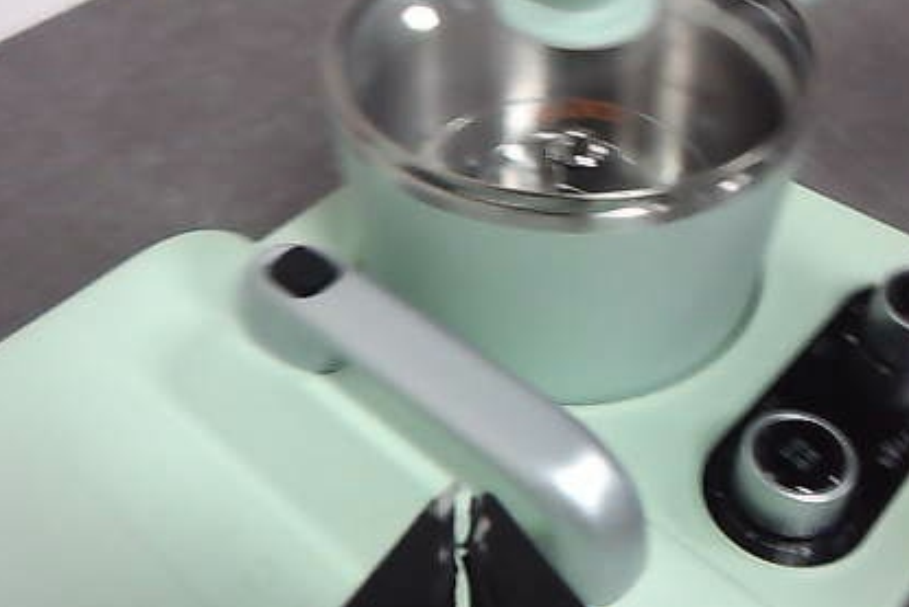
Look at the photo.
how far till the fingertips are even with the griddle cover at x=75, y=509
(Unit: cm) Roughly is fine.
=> around 14 cm
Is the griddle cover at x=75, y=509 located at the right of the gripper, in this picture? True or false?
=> false
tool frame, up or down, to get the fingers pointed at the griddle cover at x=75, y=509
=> down
